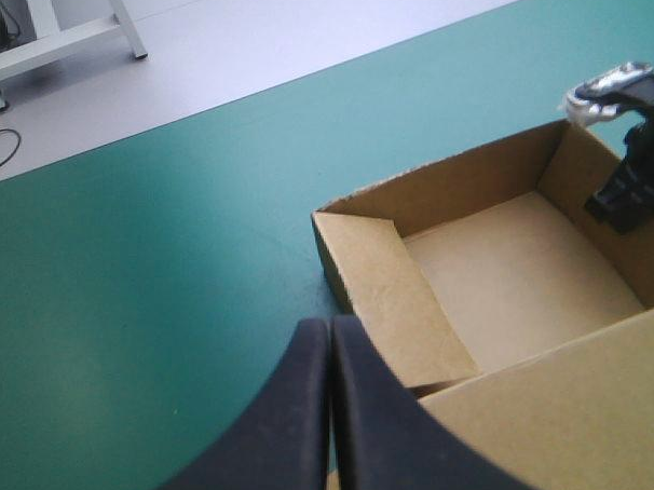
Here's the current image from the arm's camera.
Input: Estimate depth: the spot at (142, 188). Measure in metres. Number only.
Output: 0.652
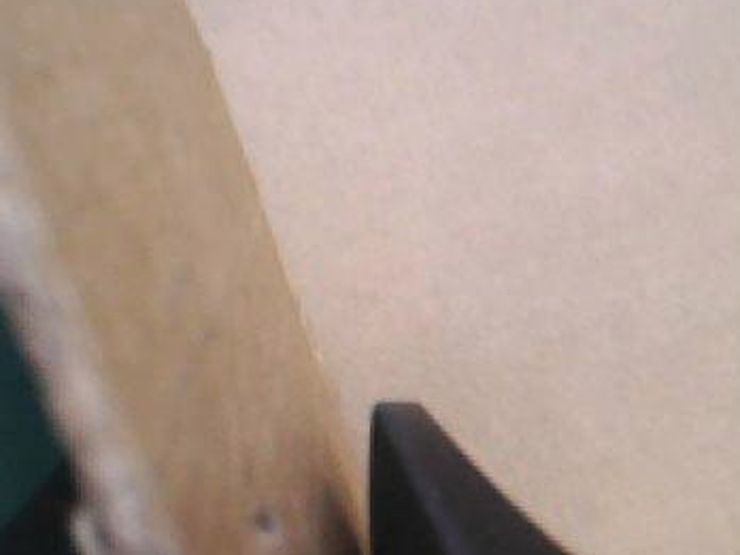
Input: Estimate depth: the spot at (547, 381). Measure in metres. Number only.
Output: 0.164
